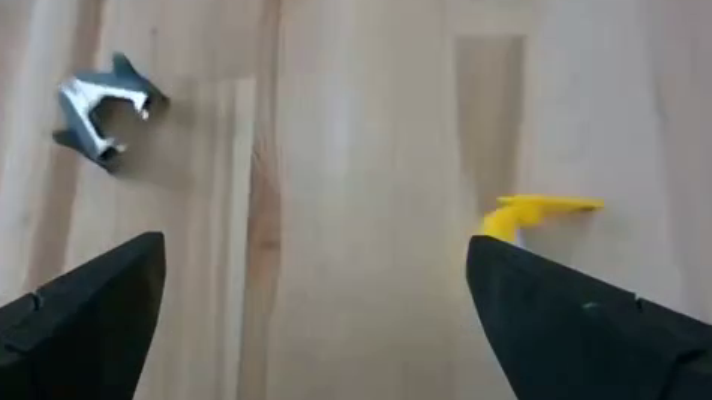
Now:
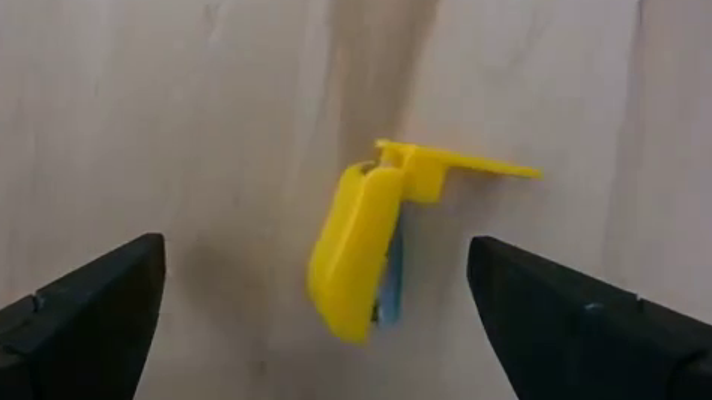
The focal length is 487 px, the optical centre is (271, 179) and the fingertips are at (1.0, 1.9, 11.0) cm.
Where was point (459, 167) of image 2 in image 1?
[549, 205]
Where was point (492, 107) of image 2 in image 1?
[567, 172]
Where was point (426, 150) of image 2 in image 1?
[525, 197]
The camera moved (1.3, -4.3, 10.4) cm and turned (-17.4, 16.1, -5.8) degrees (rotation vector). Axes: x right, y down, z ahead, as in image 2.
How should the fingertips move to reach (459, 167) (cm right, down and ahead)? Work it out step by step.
Match in image 1: (549, 205)
Lens distortion: small
Corrected for the turn = (549, 205) rotated by (17.4, -16.1, 5.8) degrees = (396, 79)
Shift in y = 79 - 167 = -88 px
Pixels from centre = 79 - 179 = -100 px
Depth = (focal length * move down - pixels from centre * move ahead) / shift = (487 * (-4.3) - (-100) * 10.4) / (-88) = (-2094.1 - (-1040)) / (-88) = -1054.1 / (-88) = 12.0 cm
Right of the camera = (x - centre x) * depth / focal length = (459 - 271) * 12.0 / 487 = 4.6 cm
Down from the camera = (y - centre y) * depth / focal length = (167 - 179) * 12.0 / 487 = -0.3 cm
From the fingertips = (right, down, depth) - fingertips = (4.6, -0.3, 12.0) - (1.0, 1.9, 11.0) = (3.6, -2.2, 1.0) cm
Between the fingers? no
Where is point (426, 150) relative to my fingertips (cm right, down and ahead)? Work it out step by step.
Match in image 1: (525, 197)
Lens distortion: small
Corrected for the turn = (525, 197) rotated by (17.4, -16.1, 5.8) degrees = (378, 68)
Shift in y = 68 - 150 = -82 px
Pixels from centre = 68 - 179 = -111 px
Depth = (focal length * move down - pixels from centre * move ahead) / shift = (487 * (-4.3) - (-111) * 10.4) / (-82) = (-2094.1 - (-1154.4)) / (-82) = -939.7 / (-82) = 11.5 cm
Right of the camera = (x - centre x) * depth / focal length = (426 - 271) * 11.5 / 487 = 3.7 cm
Down from the camera = (y - centre y) * depth / focal length = (150 - 179) * 11.5 / 487 = -0.7 cm
From the fingertips = (right, down, depth) - fingertips = (3.7, -0.7, 11.5) - (1.0, 1.9, 11.0) = (2.7, -2.6, 0.5) cm
Between the fingers? no
